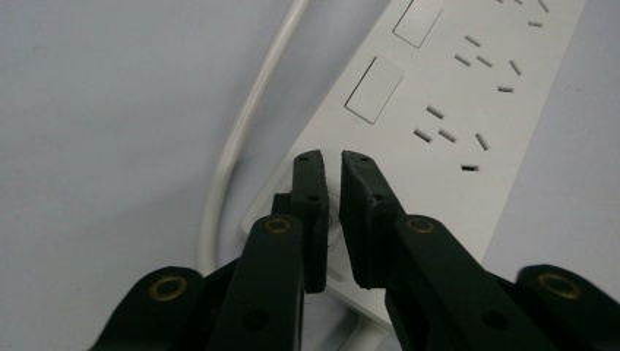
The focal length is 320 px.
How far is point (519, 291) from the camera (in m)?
0.061
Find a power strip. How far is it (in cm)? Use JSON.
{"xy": [433, 104], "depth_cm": 13.3}
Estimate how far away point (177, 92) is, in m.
0.142
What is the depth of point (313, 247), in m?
0.077
